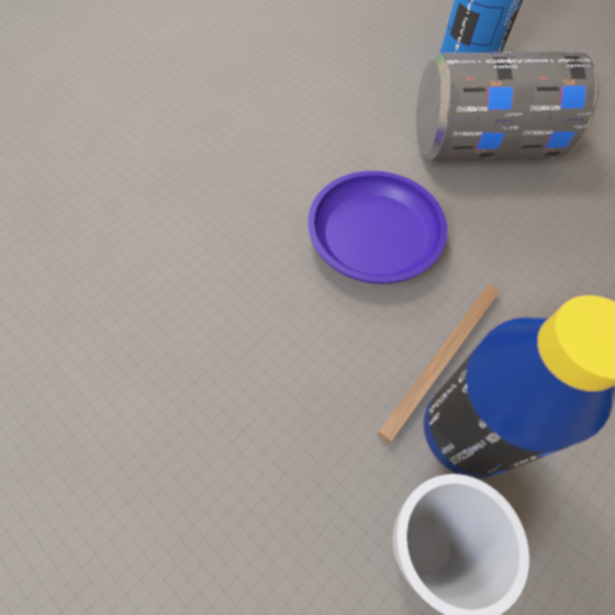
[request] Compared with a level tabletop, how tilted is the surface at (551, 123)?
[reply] Roughly 68°.
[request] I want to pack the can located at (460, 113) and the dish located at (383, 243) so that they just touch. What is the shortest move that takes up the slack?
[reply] Roughly 1.0 inches.
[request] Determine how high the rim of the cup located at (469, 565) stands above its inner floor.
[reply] Roughly 2.5 inches.
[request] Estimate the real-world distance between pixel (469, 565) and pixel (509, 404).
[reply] Roughly 3.7 inches.
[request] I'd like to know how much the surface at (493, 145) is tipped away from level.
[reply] Roughly 85°.
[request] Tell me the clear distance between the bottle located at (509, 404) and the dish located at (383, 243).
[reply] Roughly 2.8 inches.
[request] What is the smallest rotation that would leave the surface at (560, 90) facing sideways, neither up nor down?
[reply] Roughly 55°.
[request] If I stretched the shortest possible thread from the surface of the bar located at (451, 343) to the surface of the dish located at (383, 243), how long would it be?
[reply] Roughly 1.4 inches.
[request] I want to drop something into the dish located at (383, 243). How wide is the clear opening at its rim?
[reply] Roughly 3.5 inches.
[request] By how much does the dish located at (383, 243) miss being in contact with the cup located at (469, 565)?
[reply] Roughly 5.2 inches.
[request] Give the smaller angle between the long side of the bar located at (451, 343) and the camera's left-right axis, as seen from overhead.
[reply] Roughly 51°.
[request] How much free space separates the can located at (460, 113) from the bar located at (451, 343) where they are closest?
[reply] Roughly 4.1 inches.
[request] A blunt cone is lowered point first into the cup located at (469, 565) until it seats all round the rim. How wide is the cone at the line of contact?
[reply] Roughly 1.8 inches.
